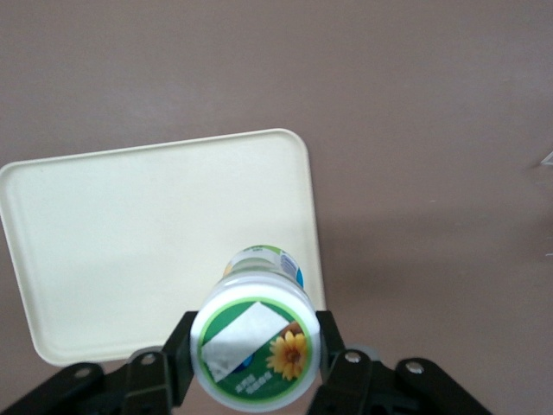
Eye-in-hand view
Q: I'm wondering how far the cream-beige tray at (156, 242) is from the green gum at (252, 344). Use centimeters. Roughly is fine.
A: 33
Q: Straight-line distance, the spot at (425, 137) to the spot at (509, 190)? Use centimeters. Roughly is fine.
A: 13
Q: Of the cream-beige tray at (156, 242) and the green gum at (252, 344), which lies nearer to the camera?
A: green gum
Q: The spot at (286, 135) to the spot at (472, 43), how far? Use centimeters. Roughly is fine.
A: 25
Q: How far is the spot at (40, 21) from where the picture was taken? Use centimeters. Roughly is fine.
A: 39
Q: Judging from the image, how far is the spot at (273, 225) from the spot at (480, 23)? Use centimeters. Roughly is fine.
A: 35
Q: Can you tell how far the spot at (472, 43) is from the camera? Use centimeters. Roughly is fine.
A: 40
